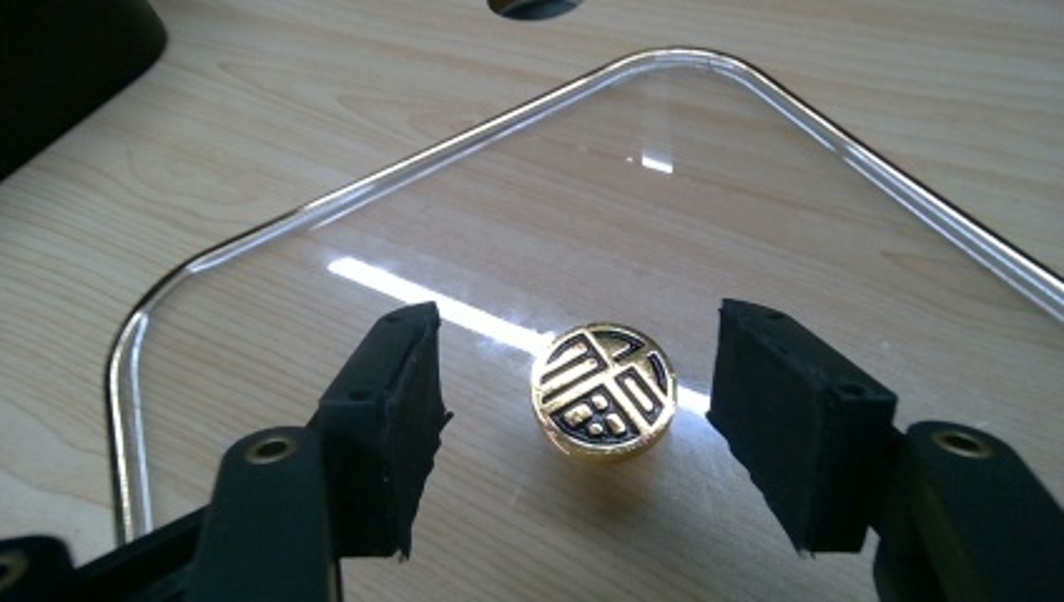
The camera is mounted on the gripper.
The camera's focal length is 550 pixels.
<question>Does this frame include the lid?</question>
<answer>Yep</answer>
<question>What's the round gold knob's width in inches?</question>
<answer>1.3</answer>
